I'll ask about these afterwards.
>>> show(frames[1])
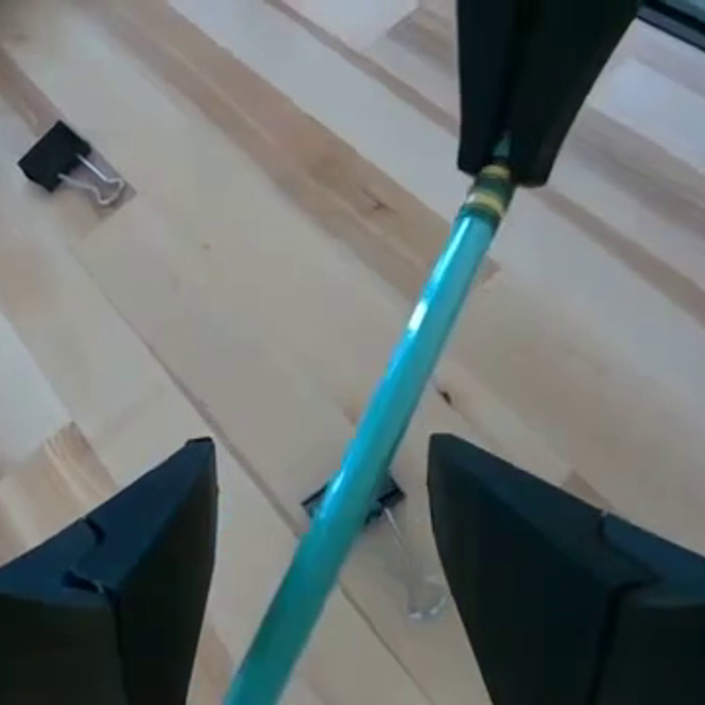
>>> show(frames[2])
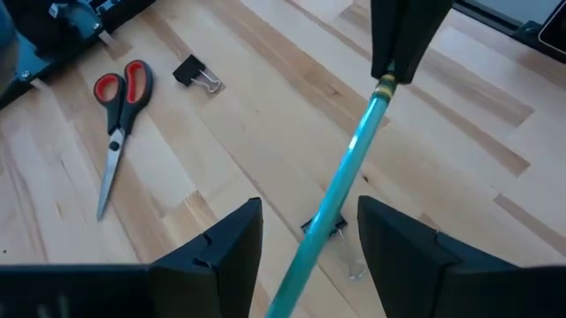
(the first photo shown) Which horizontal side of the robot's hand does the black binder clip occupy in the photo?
left

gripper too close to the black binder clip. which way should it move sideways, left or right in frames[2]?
right

